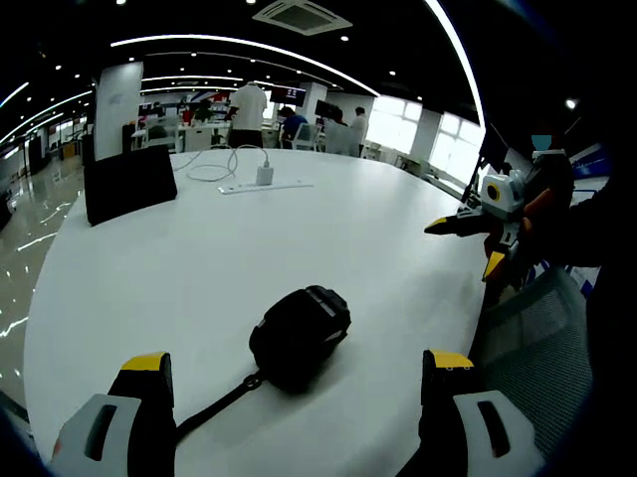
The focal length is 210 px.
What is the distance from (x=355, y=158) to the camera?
1.55 metres

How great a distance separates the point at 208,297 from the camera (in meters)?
0.23

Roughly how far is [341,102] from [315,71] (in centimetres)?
179.6

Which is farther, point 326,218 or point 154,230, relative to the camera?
point 326,218

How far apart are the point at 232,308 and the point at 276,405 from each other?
12.1 cm

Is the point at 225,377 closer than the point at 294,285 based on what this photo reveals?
Yes

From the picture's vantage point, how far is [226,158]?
0.78 m

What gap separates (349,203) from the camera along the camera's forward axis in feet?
1.98

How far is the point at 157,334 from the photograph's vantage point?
0.17 meters

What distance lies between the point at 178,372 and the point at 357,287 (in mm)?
259

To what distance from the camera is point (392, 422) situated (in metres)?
0.15

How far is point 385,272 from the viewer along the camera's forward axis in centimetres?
35.1

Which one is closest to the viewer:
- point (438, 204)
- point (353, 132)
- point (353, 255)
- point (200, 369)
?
point (200, 369)

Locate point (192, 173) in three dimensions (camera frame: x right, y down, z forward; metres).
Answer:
(-0.370, -0.253, 0.574)

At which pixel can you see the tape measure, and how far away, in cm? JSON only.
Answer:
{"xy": [301, 335], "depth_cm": 14.0}

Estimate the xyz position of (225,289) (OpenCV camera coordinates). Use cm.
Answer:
(-10.4, 4.7, 25.0)

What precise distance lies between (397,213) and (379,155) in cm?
559.3

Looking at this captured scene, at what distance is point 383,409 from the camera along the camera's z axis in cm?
16.0
